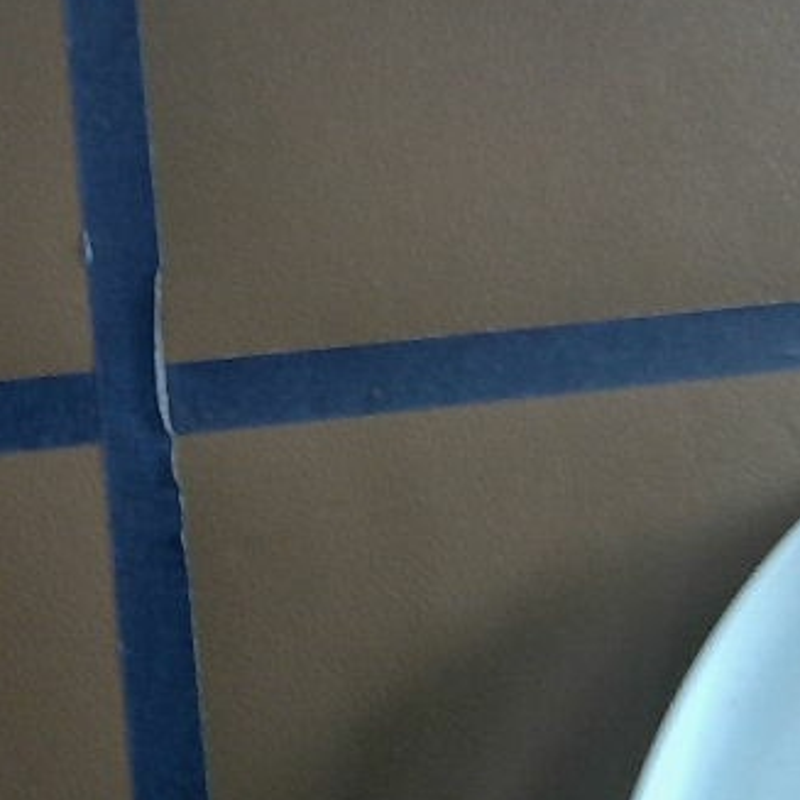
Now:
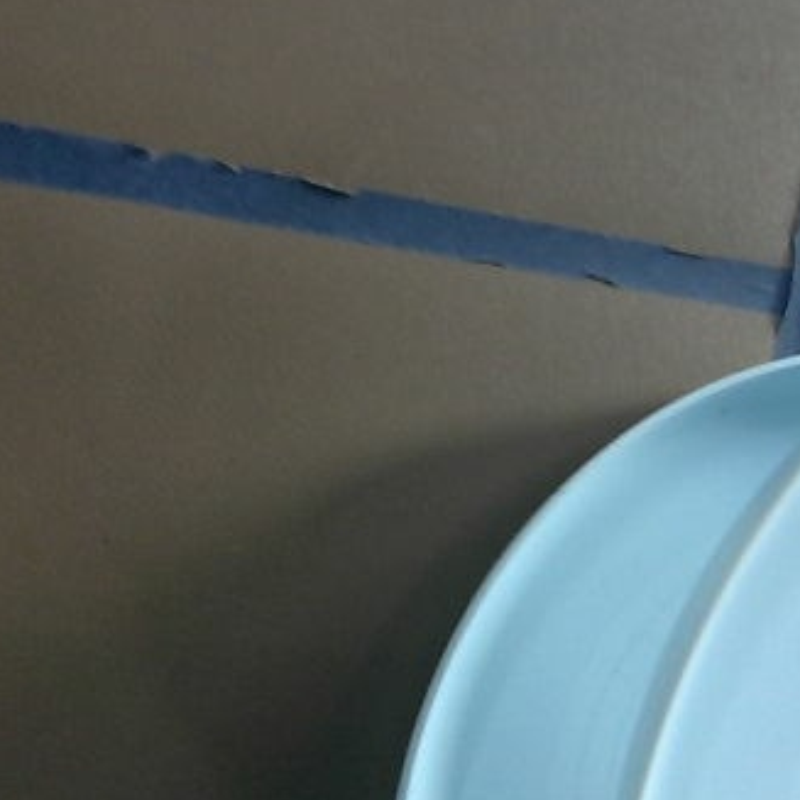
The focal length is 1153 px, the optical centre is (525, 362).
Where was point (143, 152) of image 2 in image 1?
out of view
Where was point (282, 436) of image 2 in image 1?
out of view
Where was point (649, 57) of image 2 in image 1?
out of view
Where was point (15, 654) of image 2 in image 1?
out of view
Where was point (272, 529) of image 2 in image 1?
out of view
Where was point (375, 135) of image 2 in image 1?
out of view
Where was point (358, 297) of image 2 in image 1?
out of view
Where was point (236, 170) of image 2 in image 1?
out of view
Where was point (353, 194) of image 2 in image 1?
out of view
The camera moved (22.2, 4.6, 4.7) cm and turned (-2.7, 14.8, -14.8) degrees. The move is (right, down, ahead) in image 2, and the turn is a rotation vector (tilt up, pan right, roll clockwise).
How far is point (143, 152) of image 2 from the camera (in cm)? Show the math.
Match in image 1: out of view, so can't triangulate
Depth ~ 19.0 cm
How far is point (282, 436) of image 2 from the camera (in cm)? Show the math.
Match in image 1: out of view, so can't triangulate
Depth ~ 20.0 cm
